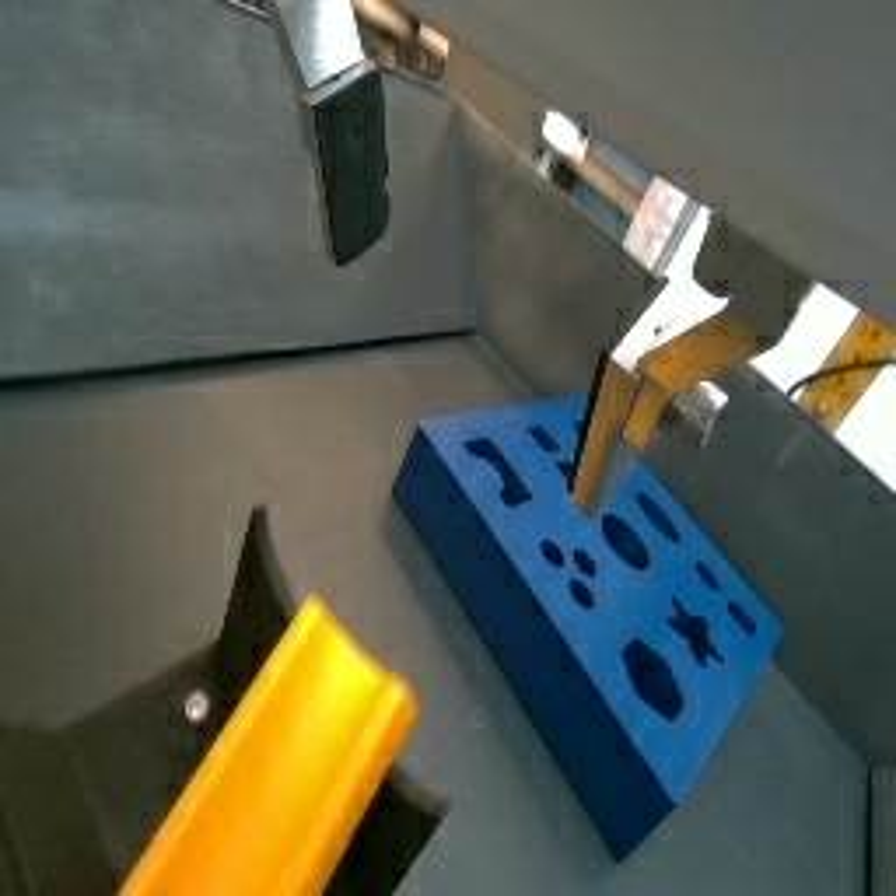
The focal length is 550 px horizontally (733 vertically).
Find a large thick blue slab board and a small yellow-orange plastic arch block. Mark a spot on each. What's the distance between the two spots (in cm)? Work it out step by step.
Large thick blue slab board: pixel (631, 642), depth ≈ 34.2 cm
Small yellow-orange plastic arch block: pixel (285, 789), depth ≈ 18.9 cm
Gap in the image plane ≈ 17.5 cm
Depth gap = 34.2 - 18.9 = 15.3 cm
Distance = sqrt(gap in the image plane^2 + depth gap^2) = sqrt(17.5^2 + 15.3^2) = 23.2 cm
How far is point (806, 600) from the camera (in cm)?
48.4
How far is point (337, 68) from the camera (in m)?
0.138
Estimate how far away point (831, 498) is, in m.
0.477
